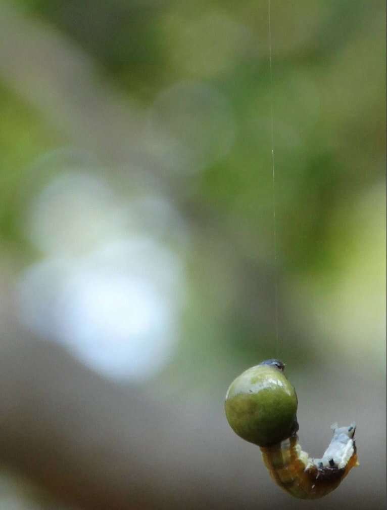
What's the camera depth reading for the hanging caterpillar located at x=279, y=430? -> Approximately 0.101 m
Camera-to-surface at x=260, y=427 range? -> Approximately 0.100 m
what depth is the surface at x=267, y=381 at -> Approximately 0.100 m
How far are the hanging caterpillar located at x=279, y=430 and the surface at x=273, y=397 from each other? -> Approximately 0.004 m
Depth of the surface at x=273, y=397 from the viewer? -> Approximately 0.100 m
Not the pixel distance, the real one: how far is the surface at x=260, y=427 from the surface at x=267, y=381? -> Approximately 0.004 m
